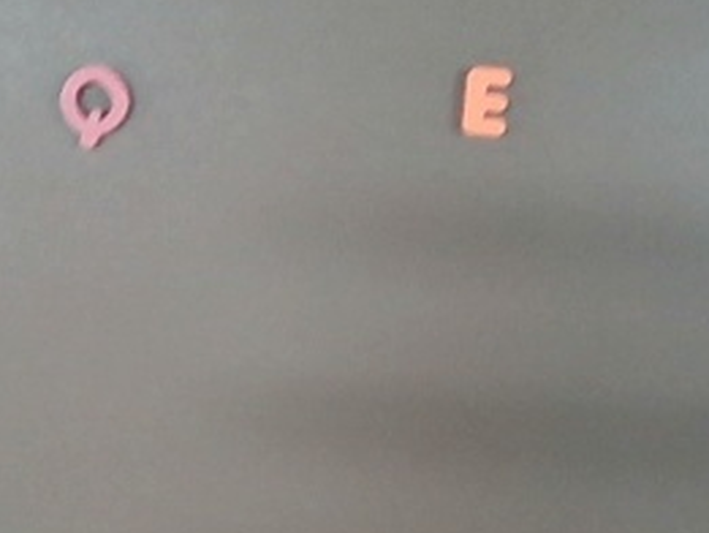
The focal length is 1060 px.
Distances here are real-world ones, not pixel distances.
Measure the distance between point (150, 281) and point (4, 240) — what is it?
7.7cm

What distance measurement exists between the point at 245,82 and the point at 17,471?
0.234 meters

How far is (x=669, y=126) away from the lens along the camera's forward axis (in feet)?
1.782

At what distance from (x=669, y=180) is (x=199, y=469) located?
0.918ft

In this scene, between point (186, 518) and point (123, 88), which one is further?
point (186, 518)

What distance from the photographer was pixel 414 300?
0.543 metres

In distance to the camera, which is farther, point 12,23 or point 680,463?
point 680,463

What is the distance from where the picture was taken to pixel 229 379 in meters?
0.540

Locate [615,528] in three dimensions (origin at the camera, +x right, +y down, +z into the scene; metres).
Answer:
(0.138, 0.140, 0.567)

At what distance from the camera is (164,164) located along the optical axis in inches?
20.63

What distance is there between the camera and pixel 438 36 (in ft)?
1.732

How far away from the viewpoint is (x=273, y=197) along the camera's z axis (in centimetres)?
53.0

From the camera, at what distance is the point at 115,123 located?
51.6 cm

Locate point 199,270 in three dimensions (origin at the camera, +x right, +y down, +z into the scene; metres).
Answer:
(-0.079, 0.002, 0.532)

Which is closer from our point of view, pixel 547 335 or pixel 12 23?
pixel 12 23

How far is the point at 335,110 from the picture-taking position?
1.733ft

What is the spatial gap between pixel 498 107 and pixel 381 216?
0.077 metres

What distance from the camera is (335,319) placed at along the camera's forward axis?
1.774ft

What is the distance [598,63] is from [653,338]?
0.463 ft

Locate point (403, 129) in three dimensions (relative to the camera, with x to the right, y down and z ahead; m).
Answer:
(0.023, -0.067, 0.532)

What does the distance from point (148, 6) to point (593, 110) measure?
0.735 ft
